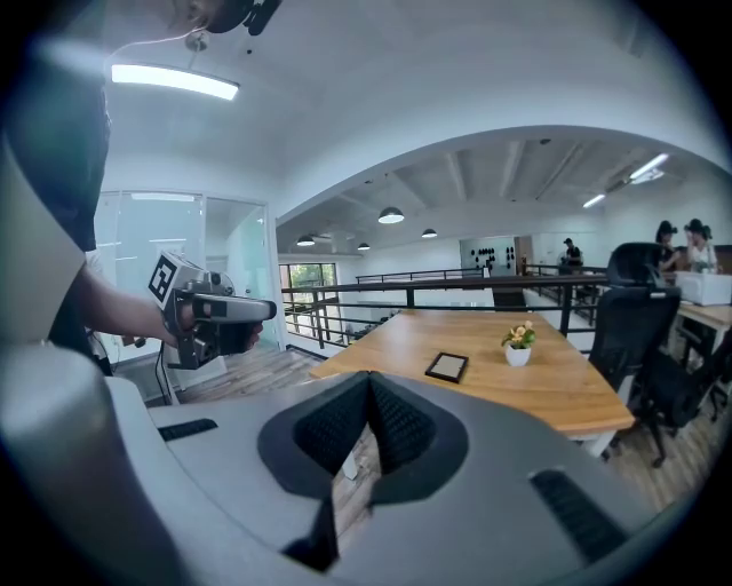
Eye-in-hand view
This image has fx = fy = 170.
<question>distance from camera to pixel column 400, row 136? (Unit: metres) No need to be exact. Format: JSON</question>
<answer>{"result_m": 1.28}</answer>
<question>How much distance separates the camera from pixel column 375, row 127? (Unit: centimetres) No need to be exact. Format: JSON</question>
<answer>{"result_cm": 142}</answer>
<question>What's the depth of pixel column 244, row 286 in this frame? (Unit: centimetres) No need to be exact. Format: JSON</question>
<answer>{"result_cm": 287}</answer>
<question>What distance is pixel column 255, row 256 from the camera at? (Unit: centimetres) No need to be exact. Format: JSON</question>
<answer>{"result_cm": 253}</answer>
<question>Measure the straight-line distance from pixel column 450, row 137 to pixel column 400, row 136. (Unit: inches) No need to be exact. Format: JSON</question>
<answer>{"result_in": 18}</answer>
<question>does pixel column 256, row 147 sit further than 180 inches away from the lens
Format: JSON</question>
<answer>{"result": false}</answer>
